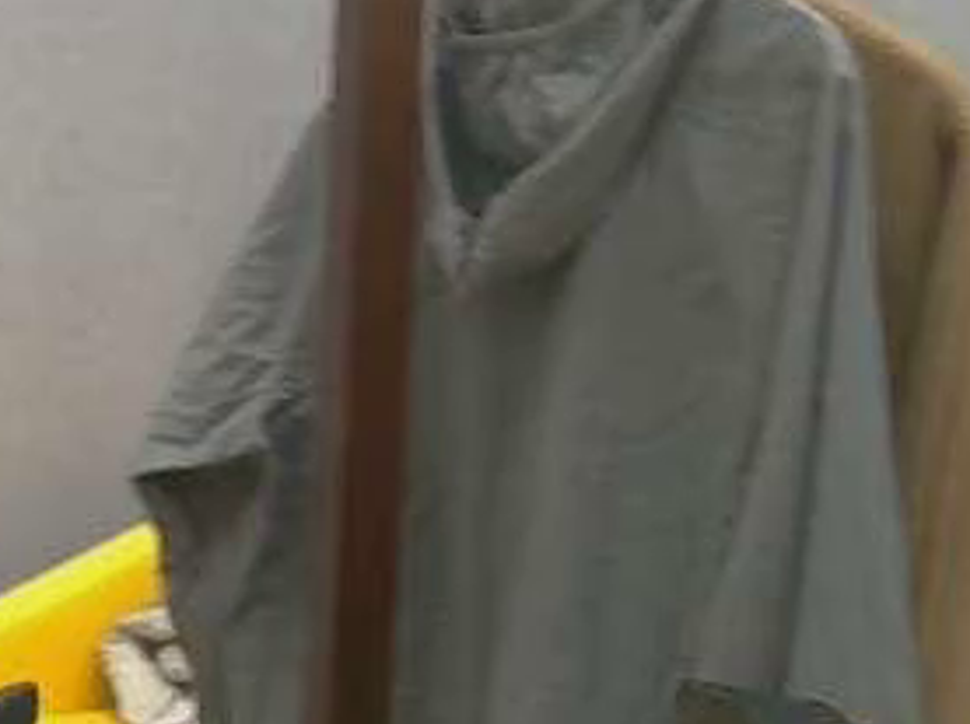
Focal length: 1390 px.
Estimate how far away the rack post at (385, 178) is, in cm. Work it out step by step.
Actual size ≈ 4.4 cm
Opposite edges: (330, 176), (418, 180)
Apparent size = √((418 − 330)² + (180 − 176)²) = 88 px
Depth = focal length × actual size ÷ apparent size = 1390 × 4.4 ÷ 88 = 69.5 cm
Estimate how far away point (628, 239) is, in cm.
65.7
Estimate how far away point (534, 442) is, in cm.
69.1
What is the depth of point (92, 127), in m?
2.34
